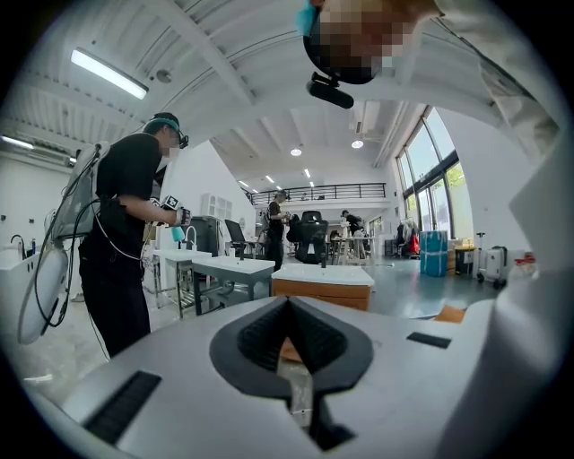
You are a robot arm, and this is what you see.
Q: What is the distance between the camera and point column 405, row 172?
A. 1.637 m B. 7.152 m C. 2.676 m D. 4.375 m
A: D
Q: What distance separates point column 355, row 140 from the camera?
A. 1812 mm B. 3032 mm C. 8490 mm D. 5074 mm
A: D
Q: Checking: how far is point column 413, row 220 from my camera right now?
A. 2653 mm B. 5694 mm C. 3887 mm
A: C
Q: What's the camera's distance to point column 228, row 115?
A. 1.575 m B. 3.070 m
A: A
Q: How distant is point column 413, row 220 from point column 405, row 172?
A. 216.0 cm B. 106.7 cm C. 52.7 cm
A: A
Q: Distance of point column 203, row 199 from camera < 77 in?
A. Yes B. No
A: B
